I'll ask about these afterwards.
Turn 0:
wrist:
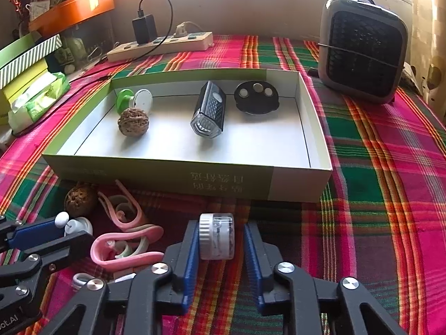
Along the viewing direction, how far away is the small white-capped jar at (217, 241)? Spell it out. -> four inches
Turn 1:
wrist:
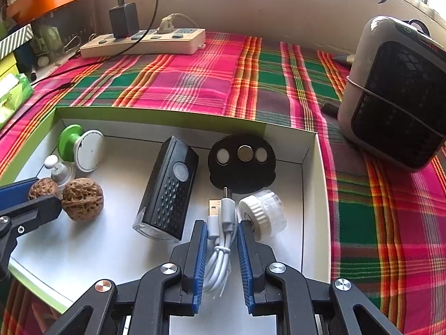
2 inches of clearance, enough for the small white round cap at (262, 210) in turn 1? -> yes
